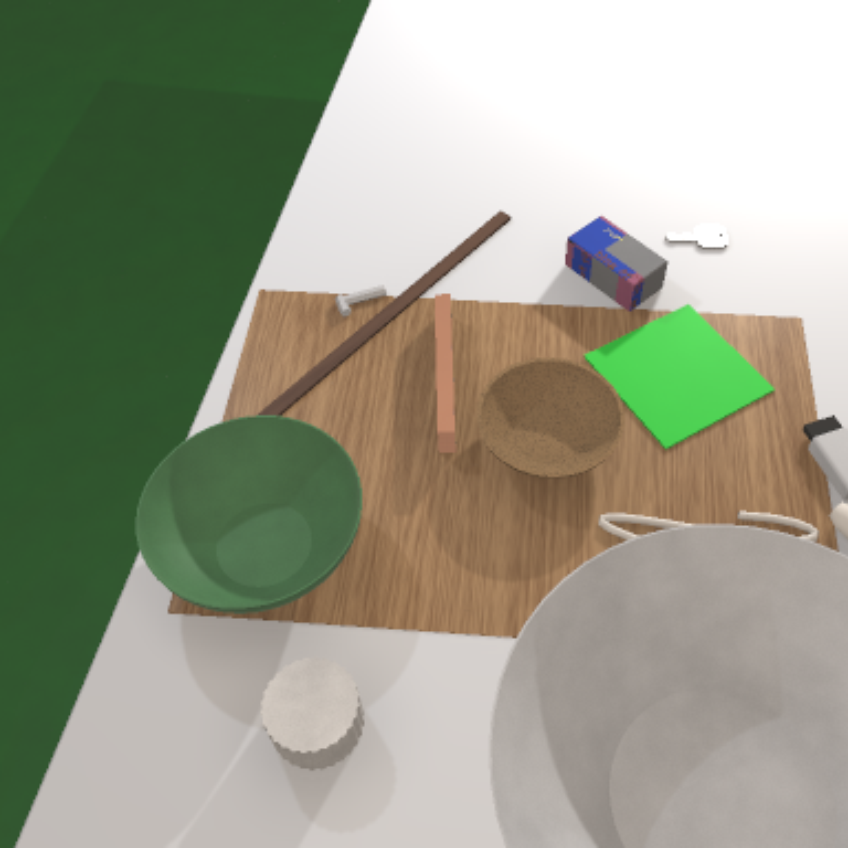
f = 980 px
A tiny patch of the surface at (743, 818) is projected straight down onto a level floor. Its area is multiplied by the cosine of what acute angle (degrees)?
About 0°
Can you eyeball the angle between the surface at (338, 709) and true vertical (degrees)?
About 90°
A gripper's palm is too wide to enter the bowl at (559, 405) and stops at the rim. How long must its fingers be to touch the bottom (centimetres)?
About 2 cm
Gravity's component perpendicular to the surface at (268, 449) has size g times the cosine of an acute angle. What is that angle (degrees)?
About 54°
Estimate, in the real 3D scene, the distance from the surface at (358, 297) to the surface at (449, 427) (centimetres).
About 15 cm
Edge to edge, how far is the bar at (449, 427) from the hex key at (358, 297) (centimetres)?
About 4 cm
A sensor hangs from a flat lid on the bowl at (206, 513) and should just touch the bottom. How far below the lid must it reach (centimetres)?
About 4 cm
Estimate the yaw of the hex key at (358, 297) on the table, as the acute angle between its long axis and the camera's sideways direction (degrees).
About 19°
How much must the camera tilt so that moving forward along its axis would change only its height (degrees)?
About 36°
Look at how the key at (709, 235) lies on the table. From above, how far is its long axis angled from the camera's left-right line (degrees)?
About 2°
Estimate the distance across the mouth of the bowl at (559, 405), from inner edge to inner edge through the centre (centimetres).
About 9 cm
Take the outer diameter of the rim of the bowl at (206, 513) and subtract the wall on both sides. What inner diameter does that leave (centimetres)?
About 13 cm
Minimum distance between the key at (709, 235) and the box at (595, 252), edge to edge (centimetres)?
About 4 cm
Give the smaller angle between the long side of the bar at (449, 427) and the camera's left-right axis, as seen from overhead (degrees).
About 89°
